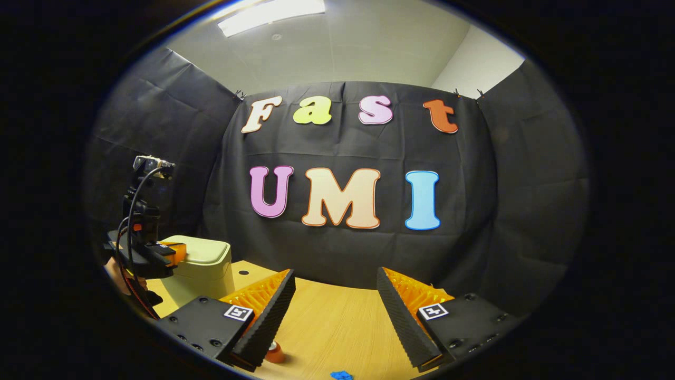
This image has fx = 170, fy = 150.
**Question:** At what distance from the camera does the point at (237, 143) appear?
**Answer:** Around 985 millimetres

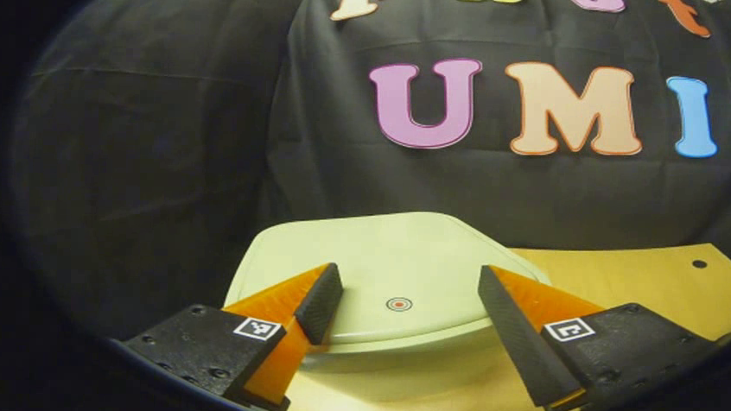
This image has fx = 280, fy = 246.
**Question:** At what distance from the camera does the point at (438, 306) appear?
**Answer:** Around 151 millimetres

